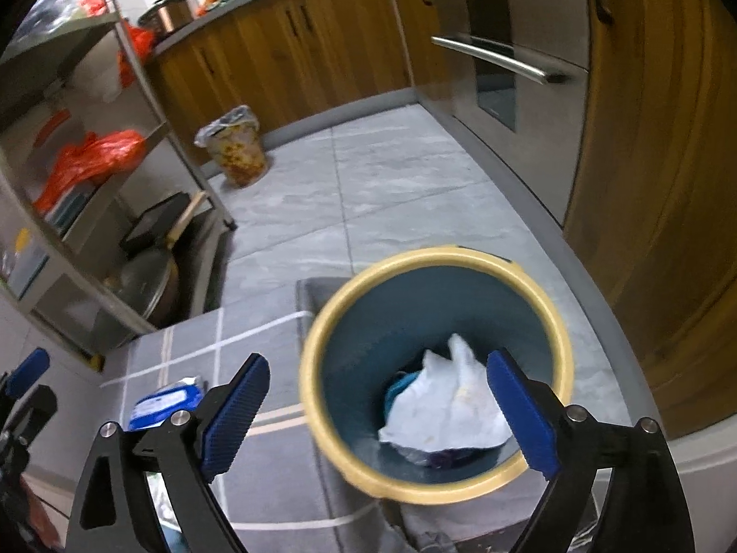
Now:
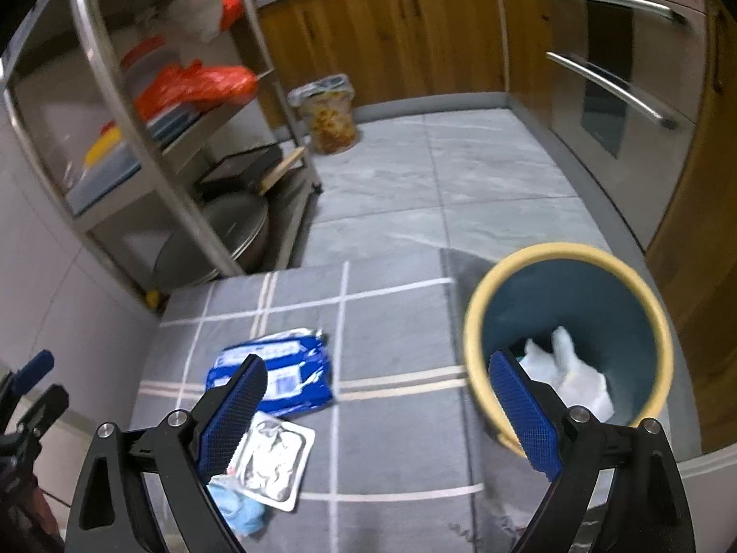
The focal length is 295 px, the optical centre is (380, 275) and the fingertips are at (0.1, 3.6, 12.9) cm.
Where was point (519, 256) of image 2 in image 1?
[366, 276]
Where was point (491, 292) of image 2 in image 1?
[330, 323]
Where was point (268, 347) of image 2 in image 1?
[164, 398]
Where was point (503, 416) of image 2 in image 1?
[355, 451]
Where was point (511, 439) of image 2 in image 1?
[354, 476]
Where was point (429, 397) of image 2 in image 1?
[286, 433]
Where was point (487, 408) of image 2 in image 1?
[323, 446]
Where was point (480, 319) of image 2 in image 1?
[318, 353]
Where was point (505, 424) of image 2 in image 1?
[349, 460]
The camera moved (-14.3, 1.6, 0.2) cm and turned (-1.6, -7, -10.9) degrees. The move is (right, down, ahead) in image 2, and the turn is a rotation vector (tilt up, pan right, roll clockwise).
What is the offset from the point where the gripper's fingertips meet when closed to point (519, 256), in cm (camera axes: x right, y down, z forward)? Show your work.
In image 1: (366, 276)
Lens distortion: too large to triangulate
Depth by eye ≈ 32.3 cm
Right of the camera ≈ 16.6 cm
Down from the camera ≈ -2.2 cm
From the fingertips = (right, down, depth) − fingertips = (16.6, -2.2, 32.3) − (0.1, 3.6, 12.9) = (16.5, -5.8, 19.4) cm
Is that point where the fingertips would close? no
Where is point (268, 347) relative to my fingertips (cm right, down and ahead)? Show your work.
In image 1: (164, 398)
Lens distortion: too large to triangulate
Depth by eye ≈ 32.7 cm
Right of the camera ≈ -13.4 cm
Down from the camera ≈ 8.7 cm
From the fingertips = (right, down, depth) − fingertips = (-13.4, 8.7, 32.7) − (0.1, 3.6, 12.9) = (-13.5, 5.1, 19.8) cm
Is that point where the fingertips would close? no
